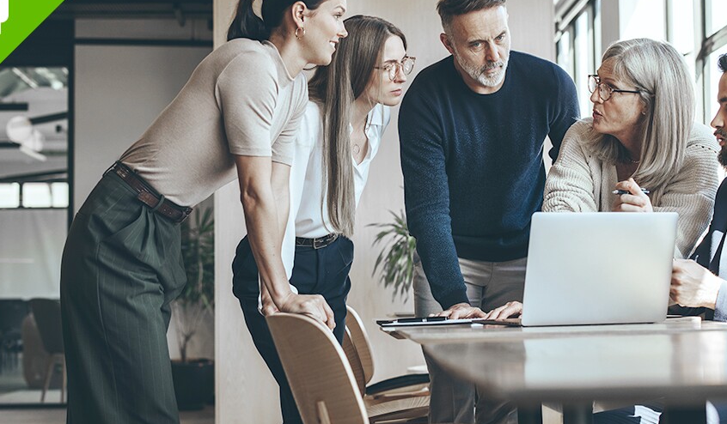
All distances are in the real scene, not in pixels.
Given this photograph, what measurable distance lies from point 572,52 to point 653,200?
7.73m

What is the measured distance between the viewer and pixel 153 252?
2108 millimetres

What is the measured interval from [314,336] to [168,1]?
23.1ft

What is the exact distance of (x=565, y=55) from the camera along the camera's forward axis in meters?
10.2

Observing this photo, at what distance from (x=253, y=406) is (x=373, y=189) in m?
1.38

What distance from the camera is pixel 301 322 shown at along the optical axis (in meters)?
1.56

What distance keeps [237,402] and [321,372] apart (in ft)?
12.3

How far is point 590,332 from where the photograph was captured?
66.6 inches

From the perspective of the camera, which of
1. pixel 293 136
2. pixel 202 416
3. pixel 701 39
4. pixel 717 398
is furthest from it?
pixel 202 416

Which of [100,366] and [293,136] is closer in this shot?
[100,366]

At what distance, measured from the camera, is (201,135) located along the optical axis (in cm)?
213

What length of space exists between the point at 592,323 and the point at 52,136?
723 cm

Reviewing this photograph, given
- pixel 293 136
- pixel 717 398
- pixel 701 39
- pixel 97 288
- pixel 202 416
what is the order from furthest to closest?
pixel 202 416 > pixel 701 39 > pixel 293 136 > pixel 97 288 > pixel 717 398

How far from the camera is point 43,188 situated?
27.2 ft

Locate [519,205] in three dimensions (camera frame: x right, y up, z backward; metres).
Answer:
(0.48, 0.02, -2.87)

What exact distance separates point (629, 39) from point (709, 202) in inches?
20.2

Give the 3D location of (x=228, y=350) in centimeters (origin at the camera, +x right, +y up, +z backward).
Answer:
(-74, -76, -518)

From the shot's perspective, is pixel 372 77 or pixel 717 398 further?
pixel 372 77

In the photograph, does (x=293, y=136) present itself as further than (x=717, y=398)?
Yes

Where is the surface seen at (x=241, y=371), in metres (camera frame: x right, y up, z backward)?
(-0.67, -0.87, -5.17)

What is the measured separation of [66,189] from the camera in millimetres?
8286

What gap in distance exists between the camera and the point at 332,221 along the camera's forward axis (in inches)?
104

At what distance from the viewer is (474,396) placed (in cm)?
274
